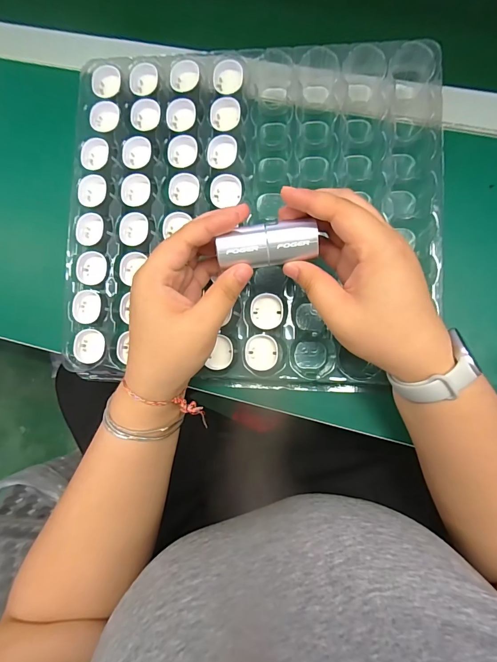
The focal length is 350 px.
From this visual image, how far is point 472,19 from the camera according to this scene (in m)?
1.103

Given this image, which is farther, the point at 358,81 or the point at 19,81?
the point at 19,81

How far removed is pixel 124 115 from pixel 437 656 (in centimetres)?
43.8

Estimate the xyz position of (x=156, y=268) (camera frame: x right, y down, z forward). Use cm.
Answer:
(-6.1, -4.2, 23.5)

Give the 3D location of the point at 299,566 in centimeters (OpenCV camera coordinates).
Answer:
(3.0, 13.8, 20.8)

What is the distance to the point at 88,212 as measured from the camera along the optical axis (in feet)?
1.080

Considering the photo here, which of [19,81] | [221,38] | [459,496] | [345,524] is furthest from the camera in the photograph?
[221,38]

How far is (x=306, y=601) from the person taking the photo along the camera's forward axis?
0.623ft

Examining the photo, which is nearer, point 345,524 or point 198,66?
point 345,524

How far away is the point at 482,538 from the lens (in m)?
0.265

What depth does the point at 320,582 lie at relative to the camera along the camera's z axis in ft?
0.646

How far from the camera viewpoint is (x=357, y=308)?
0.221 metres

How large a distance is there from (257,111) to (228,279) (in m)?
0.181

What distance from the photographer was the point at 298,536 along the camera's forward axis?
0.739 feet

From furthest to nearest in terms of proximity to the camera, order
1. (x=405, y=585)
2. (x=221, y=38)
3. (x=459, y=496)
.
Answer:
(x=221, y=38)
(x=459, y=496)
(x=405, y=585)

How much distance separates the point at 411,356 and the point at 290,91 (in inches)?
10.41

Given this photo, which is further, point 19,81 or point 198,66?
point 19,81

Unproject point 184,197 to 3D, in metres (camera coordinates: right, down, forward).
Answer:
(-0.061, -0.126, 0.334)

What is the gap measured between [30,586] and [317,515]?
223 millimetres

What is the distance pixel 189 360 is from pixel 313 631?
0.164 metres

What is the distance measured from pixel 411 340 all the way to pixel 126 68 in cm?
34.9

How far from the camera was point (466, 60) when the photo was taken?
117.1cm

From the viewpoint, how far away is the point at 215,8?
1.305m
